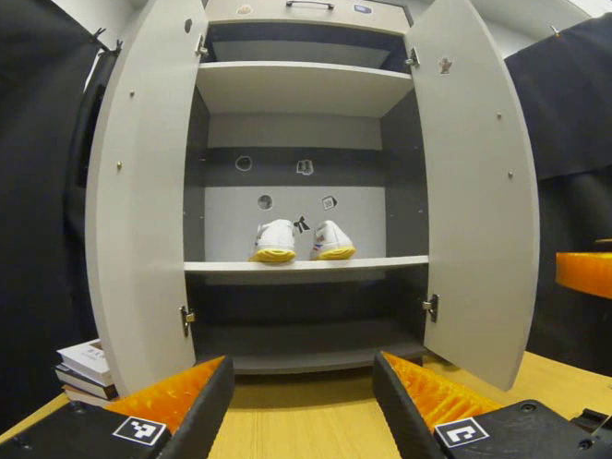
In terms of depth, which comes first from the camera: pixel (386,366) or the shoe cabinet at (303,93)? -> Pixel (386,366).
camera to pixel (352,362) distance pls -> Approx. 47.4 centimetres.
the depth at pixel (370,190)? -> Approx. 82.0 centimetres.
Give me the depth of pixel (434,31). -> Approx. 41.2 centimetres.
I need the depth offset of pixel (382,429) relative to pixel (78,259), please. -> Approx. -37.6 centimetres.
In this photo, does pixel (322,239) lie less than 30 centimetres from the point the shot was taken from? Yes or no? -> No.
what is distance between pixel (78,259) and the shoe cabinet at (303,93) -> Approx. 89.2 centimetres.
